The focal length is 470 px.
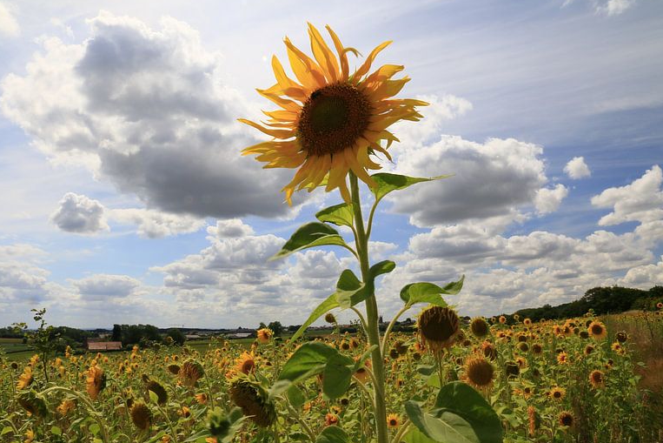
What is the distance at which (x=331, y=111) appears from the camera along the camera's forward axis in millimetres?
1790

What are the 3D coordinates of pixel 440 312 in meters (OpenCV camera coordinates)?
(0.54, 0.45, 2.35)

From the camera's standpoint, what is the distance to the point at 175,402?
4.34m

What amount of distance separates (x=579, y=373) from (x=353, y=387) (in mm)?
4606

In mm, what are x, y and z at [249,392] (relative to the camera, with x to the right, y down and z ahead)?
(-359, 747, 2062)

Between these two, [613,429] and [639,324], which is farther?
[639,324]

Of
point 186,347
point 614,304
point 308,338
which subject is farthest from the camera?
point 614,304

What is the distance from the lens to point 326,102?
181 centimetres

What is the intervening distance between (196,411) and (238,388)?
0.66 metres

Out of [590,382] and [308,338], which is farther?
[308,338]

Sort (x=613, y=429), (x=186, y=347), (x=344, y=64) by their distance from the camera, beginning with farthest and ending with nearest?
(x=186, y=347)
(x=613, y=429)
(x=344, y=64)

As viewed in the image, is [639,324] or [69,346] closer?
[69,346]

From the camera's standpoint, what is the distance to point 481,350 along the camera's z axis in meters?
4.59

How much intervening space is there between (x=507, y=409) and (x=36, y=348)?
7.10 metres

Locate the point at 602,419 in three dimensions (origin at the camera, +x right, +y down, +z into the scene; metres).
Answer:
(3.64, 2.65, 6.38)

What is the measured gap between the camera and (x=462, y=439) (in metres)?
1.28

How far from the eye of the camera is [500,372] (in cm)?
492

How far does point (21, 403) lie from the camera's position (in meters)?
3.31

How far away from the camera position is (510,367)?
207 inches

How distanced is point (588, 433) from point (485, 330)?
2.68 meters

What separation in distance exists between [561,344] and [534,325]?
3.20m

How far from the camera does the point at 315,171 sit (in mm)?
1799

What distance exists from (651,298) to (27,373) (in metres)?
27.9
